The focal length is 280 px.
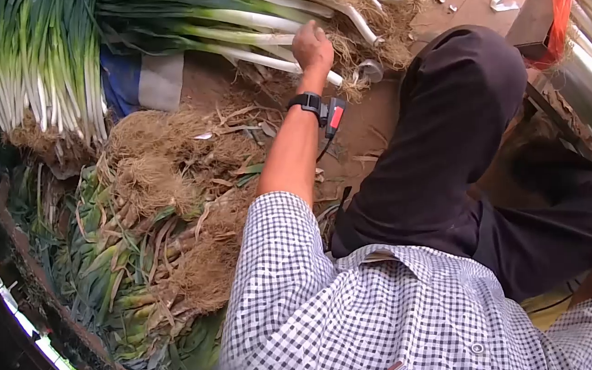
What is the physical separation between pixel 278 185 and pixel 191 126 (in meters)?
0.536

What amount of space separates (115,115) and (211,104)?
0.538 metres

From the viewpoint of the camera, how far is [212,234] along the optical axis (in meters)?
0.737

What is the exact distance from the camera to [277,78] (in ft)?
2.389

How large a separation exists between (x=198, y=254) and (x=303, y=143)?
0.485 m

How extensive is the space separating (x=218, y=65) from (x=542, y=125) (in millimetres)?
949

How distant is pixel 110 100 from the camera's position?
38.19 inches

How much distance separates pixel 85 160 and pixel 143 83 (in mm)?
560

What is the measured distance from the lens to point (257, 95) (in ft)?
2.559

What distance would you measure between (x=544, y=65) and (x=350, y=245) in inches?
17.04

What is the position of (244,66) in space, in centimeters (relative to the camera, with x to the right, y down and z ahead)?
(-14.9, -32.4, 72.8)

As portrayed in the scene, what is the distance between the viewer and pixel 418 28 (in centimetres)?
57.2

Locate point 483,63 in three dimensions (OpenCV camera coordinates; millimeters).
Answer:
(187, -119, 217)

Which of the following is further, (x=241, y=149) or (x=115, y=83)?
(x=115, y=83)

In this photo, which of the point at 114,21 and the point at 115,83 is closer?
the point at 114,21

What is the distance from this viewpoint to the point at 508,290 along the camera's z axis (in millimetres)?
362

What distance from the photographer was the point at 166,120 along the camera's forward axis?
0.776 m

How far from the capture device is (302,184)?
402 mm

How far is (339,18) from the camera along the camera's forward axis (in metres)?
0.558

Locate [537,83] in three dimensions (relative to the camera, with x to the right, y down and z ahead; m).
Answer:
(0.675, -0.269, 0.533)
